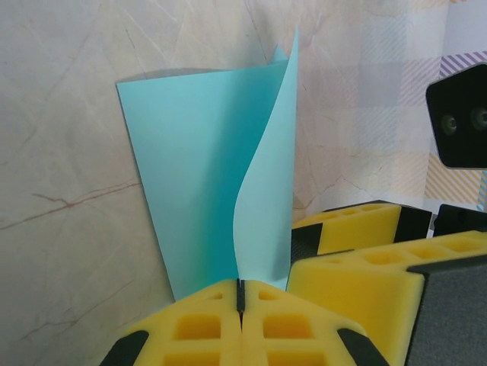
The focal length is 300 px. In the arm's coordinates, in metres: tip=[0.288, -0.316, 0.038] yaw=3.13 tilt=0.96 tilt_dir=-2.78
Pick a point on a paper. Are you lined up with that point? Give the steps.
Paper: at (211, 133)
Going straight down, the gripper lands at: (205, 283)
Offset right in the picture ≈ 0.004 m
Offset up in the picture ≈ 0.050 m
Picture right, in the arm's axes = (cos(yaw), sin(yaw)) = (cos(3.13), sin(3.13)) = (-1.000, 0.012)
Picture up, in the arm's axes = (-sin(yaw), cos(yaw)) = (-0.012, -1.000)
Move = offset right × picture right + offset up × picture up = 0.004 × (-1.000, 0.012) + 0.050 × (-0.012, -1.000) = (-0.005, -0.050) m
Target = tip + move = (0.288, -0.316) + (-0.005, -0.050) = (0.283, -0.366) m
Length of the move = √((-0.005)² + (-0.050)²) = 0.050 m
Lined up (within 0.02 m)? 0.050 ≥ 0.02, so no
